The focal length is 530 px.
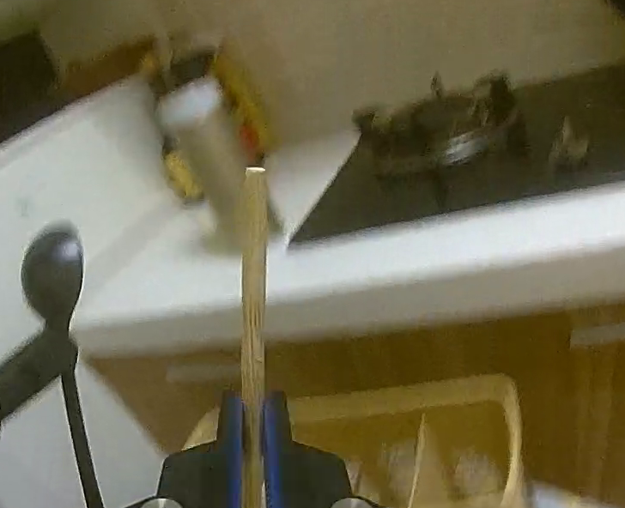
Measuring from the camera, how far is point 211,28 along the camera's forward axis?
98.5 cm

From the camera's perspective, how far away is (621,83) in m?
0.622

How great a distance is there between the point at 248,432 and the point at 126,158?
0.825 m

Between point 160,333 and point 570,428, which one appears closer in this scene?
point 570,428

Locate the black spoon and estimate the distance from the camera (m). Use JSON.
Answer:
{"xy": [54, 266], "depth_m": 0.191}

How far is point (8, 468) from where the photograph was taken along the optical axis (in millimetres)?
553

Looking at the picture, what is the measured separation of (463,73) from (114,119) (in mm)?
614

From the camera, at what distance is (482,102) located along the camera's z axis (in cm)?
65.1

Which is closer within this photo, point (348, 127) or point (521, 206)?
point (521, 206)

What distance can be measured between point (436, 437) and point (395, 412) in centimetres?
2.7

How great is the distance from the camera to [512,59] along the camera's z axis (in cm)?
83.7

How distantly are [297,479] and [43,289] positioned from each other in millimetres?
145

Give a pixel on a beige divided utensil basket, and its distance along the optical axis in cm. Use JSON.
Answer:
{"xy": [500, 412], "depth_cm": 23.9}

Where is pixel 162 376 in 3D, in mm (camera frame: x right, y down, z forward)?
(-193, 159, 655)

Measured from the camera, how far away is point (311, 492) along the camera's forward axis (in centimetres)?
8.7

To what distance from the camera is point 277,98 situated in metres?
1.028

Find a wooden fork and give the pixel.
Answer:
[256, 275]

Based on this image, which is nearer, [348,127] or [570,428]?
[570,428]

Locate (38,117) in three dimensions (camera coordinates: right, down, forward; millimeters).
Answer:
(-611, -320, 1055)

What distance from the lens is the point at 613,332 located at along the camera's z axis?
40.0 centimetres
